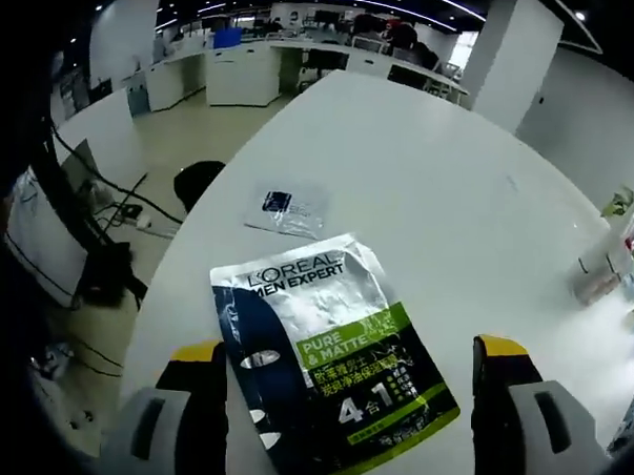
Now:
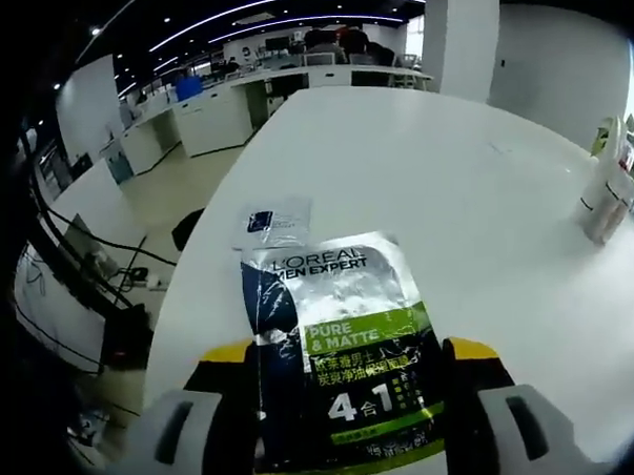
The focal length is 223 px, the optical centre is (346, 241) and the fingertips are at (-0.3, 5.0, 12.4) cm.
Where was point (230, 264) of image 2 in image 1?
[240, 239]
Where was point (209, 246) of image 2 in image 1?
[221, 216]
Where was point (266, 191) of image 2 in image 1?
[285, 170]
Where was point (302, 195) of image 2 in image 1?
[320, 183]
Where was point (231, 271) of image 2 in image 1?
[240, 247]
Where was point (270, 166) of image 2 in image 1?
[294, 146]
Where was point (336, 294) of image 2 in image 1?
[320, 305]
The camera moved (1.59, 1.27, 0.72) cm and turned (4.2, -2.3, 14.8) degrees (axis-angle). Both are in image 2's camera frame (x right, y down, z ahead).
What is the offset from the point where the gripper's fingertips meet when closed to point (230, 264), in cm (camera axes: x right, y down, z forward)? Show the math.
In image 1: (240, 239)
Lens distortion: too large to triangulate
Depth by eye ~ 15.7 cm
Right of the camera ~ -9.1 cm
Down from the camera ~ 1.8 cm
Offset = (right, down, depth) - fingertips = (-9.1, 1.8, 15.7) - (-0.3, 5.0, 12.4) = (-8.8, -3.2, 3.3) cm
If I closed now, would that point be between the fingertips? no
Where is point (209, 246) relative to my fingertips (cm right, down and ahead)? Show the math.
In image 1: (221, 216)
Lens distortion: too large to triangulate
Depth by eye ~ 17.0 cm
Right of the camera ~ -12.1 cm
Down from the camera ~ 0.4 cm
Offset = (right, down, depth) - fingertips = (-12.1, 0.4, 17.0) - (-0.3, 5.0, 12.4) = (-11.8, -4.6, 4.6) cm
If I closed now, would that point be between the fingertips? no
